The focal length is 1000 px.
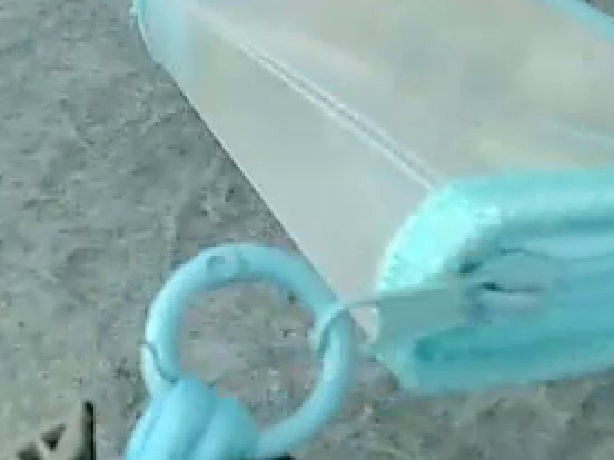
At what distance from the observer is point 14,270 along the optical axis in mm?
288

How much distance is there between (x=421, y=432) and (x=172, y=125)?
5.30 inches

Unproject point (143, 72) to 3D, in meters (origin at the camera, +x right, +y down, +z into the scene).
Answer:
(-0.055, -0.054, 0.339)

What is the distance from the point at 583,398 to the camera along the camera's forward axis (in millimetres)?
235

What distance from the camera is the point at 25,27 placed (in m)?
0.367

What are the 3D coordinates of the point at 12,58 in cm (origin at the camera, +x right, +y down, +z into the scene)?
(-10.6, -6.2, 35.7)

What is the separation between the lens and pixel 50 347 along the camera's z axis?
0.267 metres

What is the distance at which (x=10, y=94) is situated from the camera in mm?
343

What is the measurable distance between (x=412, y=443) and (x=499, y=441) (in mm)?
19

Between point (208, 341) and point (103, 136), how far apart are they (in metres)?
0.094

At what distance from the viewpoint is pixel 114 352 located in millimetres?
262

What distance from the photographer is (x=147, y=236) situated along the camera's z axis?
0.288 m

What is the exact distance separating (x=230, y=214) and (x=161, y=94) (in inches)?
2.48

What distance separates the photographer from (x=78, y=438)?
0.115 metres

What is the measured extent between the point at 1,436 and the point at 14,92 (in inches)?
5.51

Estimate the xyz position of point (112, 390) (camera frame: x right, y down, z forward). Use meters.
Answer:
(-0.050, 0.041, 0.254)

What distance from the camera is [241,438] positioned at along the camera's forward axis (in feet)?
0.355

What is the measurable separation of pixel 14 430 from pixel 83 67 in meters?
0.144
